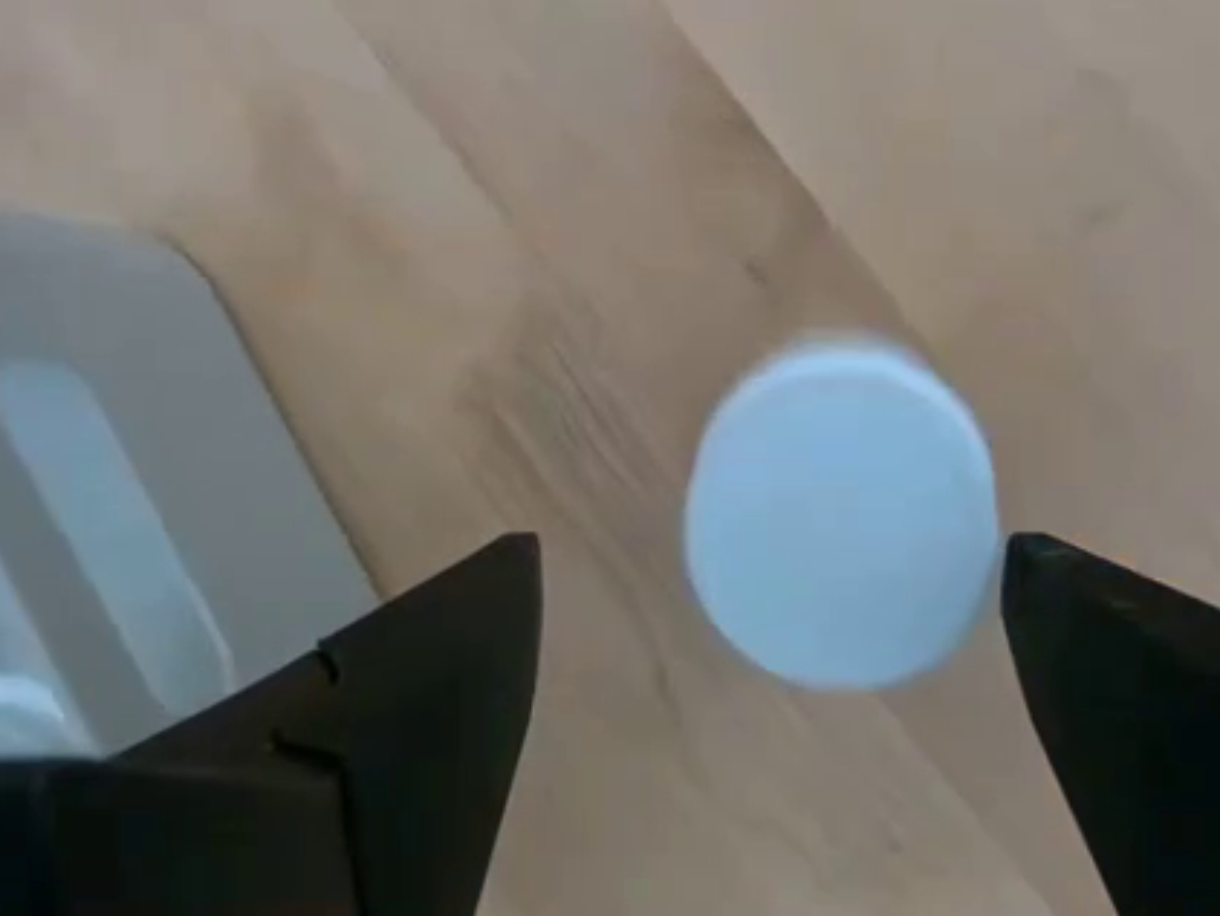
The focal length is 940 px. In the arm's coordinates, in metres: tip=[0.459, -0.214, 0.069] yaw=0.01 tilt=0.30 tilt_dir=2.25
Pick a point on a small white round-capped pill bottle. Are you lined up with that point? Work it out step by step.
Small white round-capped pill bottle: at (842, 510)
Where the gripper would land: (773, 550)
Offset right in the image ≈ 0.008 m
Offset up in the image ≈ 0.006 m
Image right, in the arm's axes = (cos(yaw), sin(yaw)) = (cos(0.01), sin(0.01)) = (1.000, 0.010)
Image up, in the arm's axes = (-sin(yaw), cos(yaw)) = (-0.010, 1.000)
Move = offset right × image right + offset up × image up = 0.008 × (1.000, 0.010) + 0.006 × (-0.010, 1.000) = (0.008, 0.006) m
Target = tip + move = (0.459, -0.214) + (0.008, 0.006) = (0.467, -0.208) m
Distance to move = √(0.008² + 0.006²) = 0.010 m
Lined up (within 0.02 m)? 0.010 < 0.02, so yes
